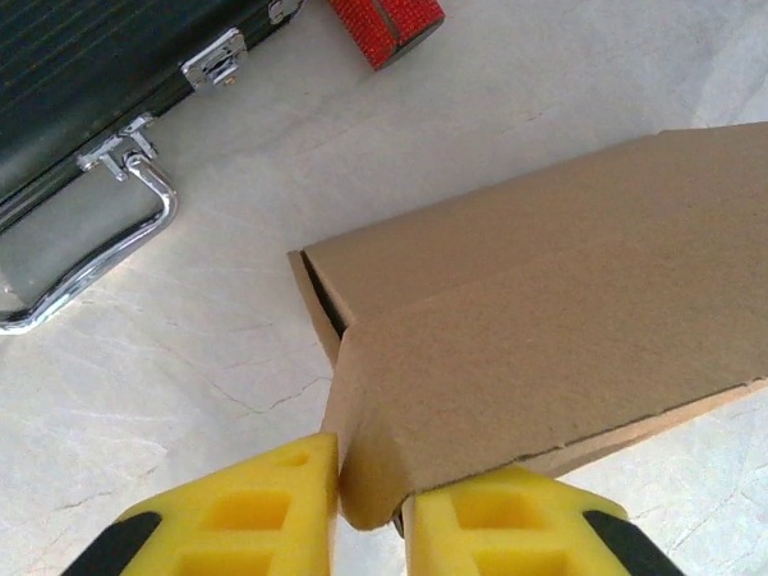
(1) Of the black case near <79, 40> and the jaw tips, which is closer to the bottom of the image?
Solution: the jaw tips
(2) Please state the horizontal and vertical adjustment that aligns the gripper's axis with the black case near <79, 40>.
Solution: left: 9.5 centimetres, then up: 6.9 centimetres
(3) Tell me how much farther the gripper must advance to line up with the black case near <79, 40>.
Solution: 11.2 centimetres
